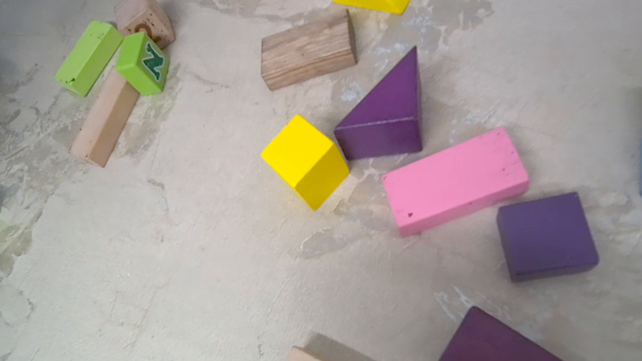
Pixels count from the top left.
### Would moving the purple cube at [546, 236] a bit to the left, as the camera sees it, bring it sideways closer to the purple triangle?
Yes.

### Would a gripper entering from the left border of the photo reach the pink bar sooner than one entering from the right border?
No.

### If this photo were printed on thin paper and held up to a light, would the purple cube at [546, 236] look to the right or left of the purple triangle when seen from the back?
Left.

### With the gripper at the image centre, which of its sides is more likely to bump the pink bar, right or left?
Right.

